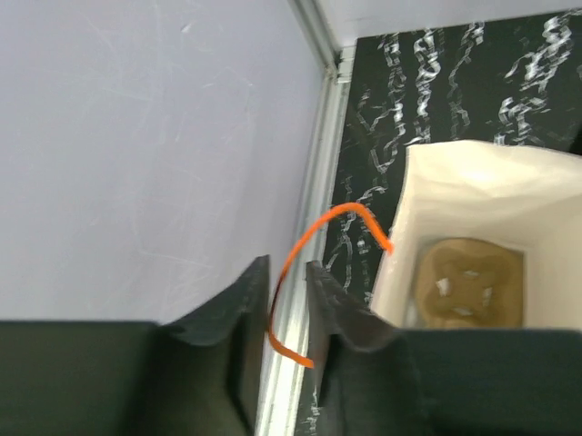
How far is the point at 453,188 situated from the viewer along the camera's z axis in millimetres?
230

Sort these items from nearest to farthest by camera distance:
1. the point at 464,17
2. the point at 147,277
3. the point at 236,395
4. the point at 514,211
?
the point at 236,395
the point at 514,211
the point at 147,277
the point at 464,17

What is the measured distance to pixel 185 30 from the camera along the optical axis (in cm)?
31.7

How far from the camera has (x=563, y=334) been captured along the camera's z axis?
0.115ft

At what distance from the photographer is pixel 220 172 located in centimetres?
38.5

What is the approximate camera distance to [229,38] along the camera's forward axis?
375 millimetres

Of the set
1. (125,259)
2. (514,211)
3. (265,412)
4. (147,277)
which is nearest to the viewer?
(514,211)

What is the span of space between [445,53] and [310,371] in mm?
553

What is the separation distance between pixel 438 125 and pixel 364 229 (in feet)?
0.58

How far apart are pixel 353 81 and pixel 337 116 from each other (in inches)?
2.37

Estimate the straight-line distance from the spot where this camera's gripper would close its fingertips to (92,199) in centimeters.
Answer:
18.0

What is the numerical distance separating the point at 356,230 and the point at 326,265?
0.214 ft

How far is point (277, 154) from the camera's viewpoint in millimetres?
495

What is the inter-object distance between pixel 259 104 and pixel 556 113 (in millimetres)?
367

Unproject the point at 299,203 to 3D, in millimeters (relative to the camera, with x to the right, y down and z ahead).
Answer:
(11, -28, 551)

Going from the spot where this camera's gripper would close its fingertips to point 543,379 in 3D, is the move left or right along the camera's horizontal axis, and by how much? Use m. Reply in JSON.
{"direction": "right", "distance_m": 0.025}

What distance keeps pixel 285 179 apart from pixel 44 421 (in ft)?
1.65

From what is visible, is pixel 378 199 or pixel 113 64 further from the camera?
pixel 378 199

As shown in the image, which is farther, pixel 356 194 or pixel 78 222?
pixel 356 194

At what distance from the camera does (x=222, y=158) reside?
38.5 cm

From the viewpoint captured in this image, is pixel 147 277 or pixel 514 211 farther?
pixel 147 277

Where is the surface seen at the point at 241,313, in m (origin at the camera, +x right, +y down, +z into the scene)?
(-0.012, 0.022, 0.085)

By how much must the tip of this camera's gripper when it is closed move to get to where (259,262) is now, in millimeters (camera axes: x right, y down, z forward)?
(-10, -4, -17)

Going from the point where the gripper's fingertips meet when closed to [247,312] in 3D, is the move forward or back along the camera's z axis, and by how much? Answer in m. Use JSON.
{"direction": "back", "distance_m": 0.063}

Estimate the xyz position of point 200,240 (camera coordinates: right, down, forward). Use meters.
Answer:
(-0.095, 0.020, 0.367)

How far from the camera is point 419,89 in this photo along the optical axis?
0.51 meters

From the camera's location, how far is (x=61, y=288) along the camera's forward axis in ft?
0.79
